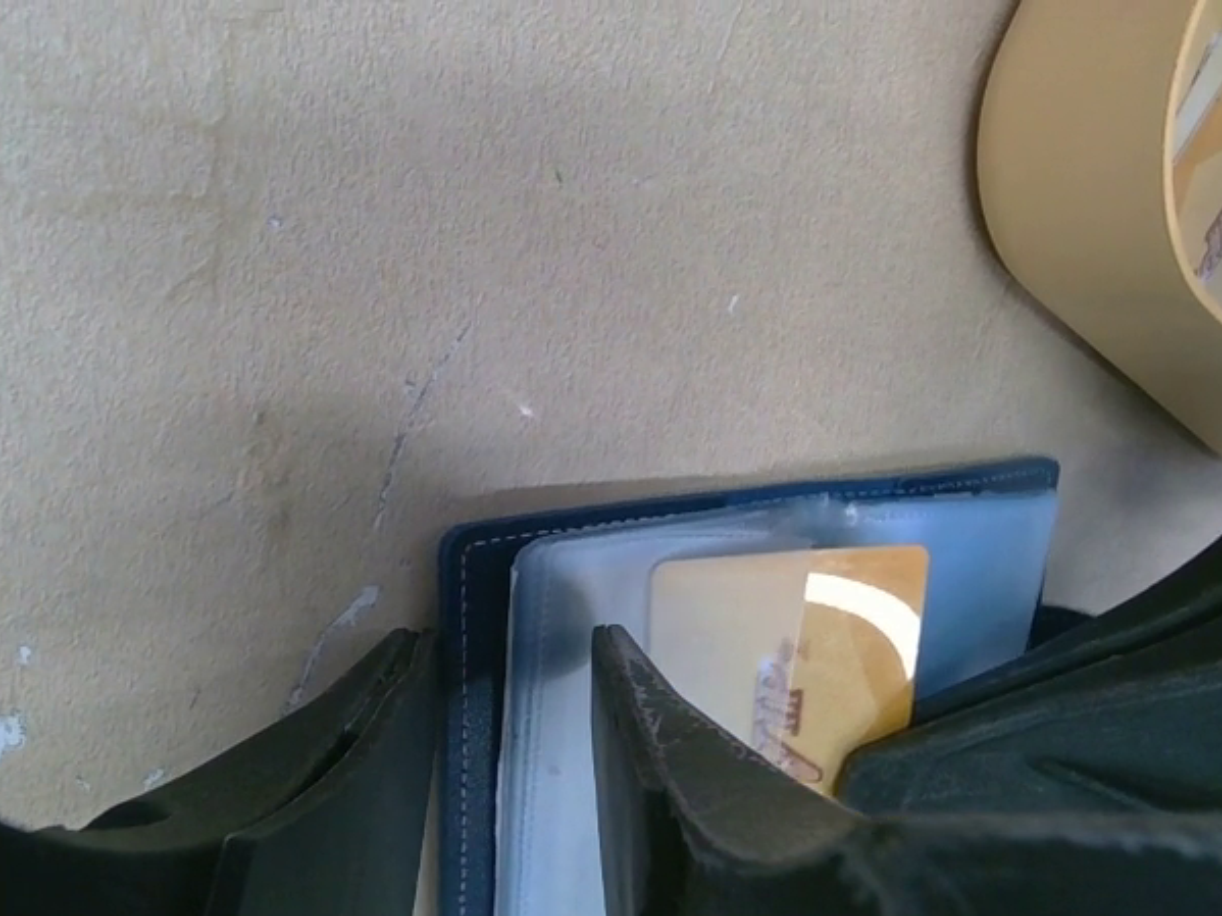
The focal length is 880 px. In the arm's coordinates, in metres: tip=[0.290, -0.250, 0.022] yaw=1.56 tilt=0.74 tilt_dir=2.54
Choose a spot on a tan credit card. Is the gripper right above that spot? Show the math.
Tan credit card: at (782, 631)
Going straight down, the gripper lands at: (502, 638)
Offset right in the picture ≈ 0.054 m
Offset up in the picture ≈ -0.004 m
Picture right, in the arm's axes = (cos(yaw), sin(yaw)) = (cos(1.56), sin(1.56)) = (0.011, 1.000)
Picture up, in the arm's axes = (-sin(yaw), cos(yaw)) = (-1.000, 0.011)
Move = offset right × picture right + offset up × picture up = 0.054 × (0.011, 1.000) + (-0.004) × (-1.000, 0.011) = (0.005, 0.054) m
Goal = tip + move = (0.290, -0.250) + (0.005, 0.054) = (0.295, -0.196) m
Length of the move = √(0.005² + 0.054²) = 0.054 m
Lined up (within 0.02 m)? 0.054 ≥ 0.02, so no
